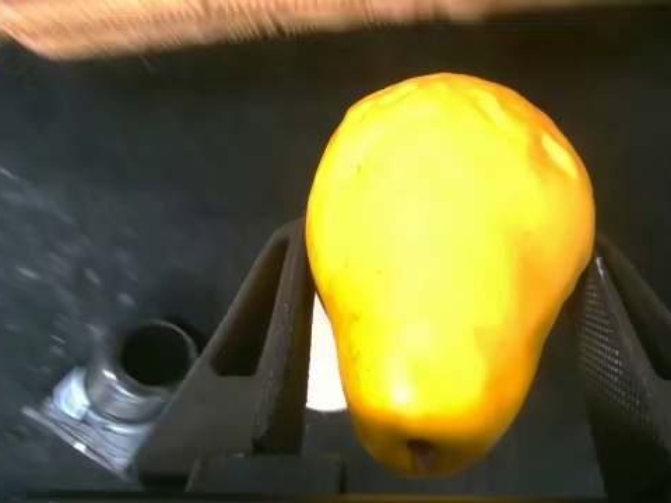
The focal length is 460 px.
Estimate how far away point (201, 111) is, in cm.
21.1
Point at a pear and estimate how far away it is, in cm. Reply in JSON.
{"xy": [448, 266], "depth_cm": 8.7}
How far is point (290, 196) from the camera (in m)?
0.221
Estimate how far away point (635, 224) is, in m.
0.209
